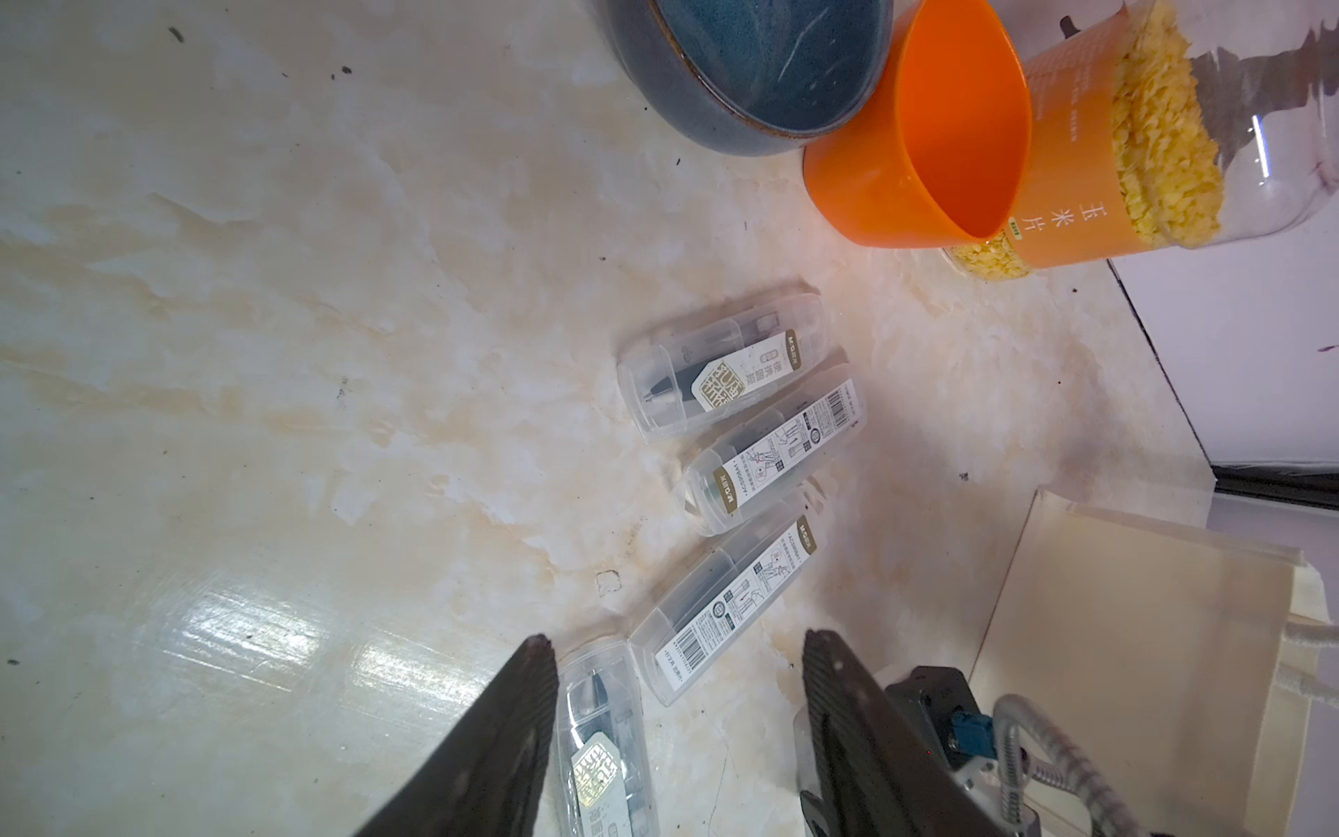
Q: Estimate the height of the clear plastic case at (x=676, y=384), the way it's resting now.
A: around 1.9 centimetres
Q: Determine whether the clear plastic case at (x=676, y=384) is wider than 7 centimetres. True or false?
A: false
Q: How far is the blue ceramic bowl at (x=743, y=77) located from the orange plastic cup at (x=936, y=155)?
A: around 13.9 centimetres
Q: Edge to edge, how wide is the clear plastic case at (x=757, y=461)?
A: around 4.5 centimetres
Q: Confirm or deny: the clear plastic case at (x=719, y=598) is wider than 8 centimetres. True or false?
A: false
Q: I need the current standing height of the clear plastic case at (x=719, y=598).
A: around 1.9 centimetres
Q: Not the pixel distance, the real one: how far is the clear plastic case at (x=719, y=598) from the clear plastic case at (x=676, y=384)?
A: around 10.7 centimetres
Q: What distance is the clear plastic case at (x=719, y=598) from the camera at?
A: around 24.4 centimetres
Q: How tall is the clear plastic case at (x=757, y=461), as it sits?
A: around 2.0 centimetres
